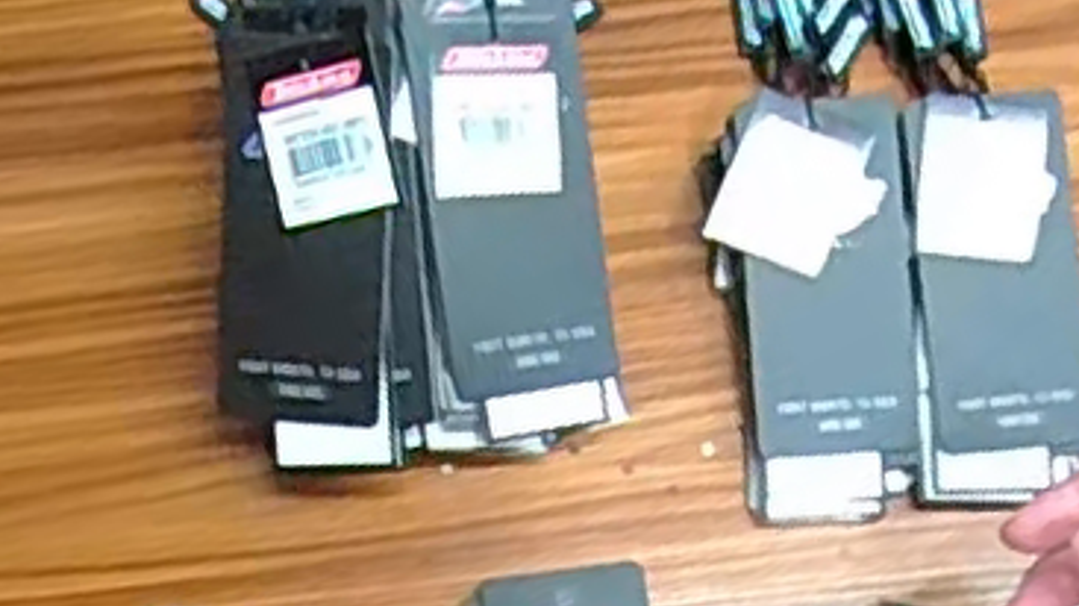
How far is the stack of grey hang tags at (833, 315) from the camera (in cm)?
50.9
